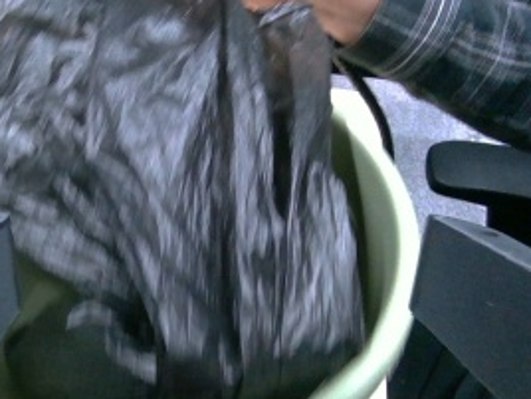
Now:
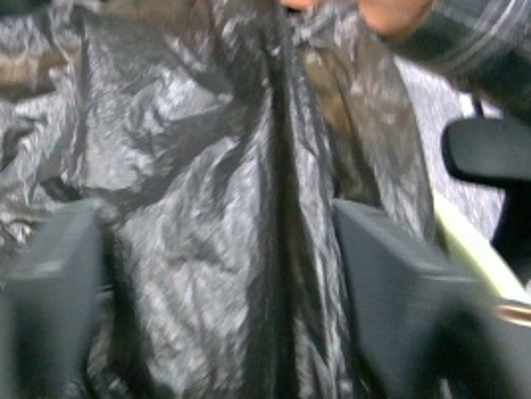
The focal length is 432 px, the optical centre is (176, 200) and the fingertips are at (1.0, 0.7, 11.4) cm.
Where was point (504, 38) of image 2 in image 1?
[434, 45]
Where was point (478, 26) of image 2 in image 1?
[412, 35]
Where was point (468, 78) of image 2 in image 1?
[414, 80]
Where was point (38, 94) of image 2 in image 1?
[75, 38]
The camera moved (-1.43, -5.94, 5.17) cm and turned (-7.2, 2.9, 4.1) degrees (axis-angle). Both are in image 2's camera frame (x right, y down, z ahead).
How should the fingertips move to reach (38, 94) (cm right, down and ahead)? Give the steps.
Same point in image 1: (75, 38)
Lens distortion: small
Corrected for the turn = (75, 38) rotated by (7.2, -2.9, -4.1) degrees = (31, -21)
Parallax in y = -21 - 94 = -115 px
Pixels from centre = -21 - 200 = -221 px
Depth = (focal length * move down - pixels from centre * move ahead) / parallax = (432 * (-5.94) - (-221) * 5.17) / (-115) = (-2566.08 - (-1142.57)) / (-115) = -1423.51 / (-115) = 12.4 cm
Right of the camera = (x - centre x) * depth / focal length = (38 - 176) * 12.4 / 432 = -4.0 cm
Down from the camera = (y - centre y) * depth / focal length = (94 - 200) * 12.4 / 432 = -3.0 cm
From the fingertips = (right, down, depth) - fingertips = (-4.0, -3.0, 12.4) - (1.0, 0.7, 11.4) = (-5.0, -3.7, 1.0) cm
Between the fingers? no
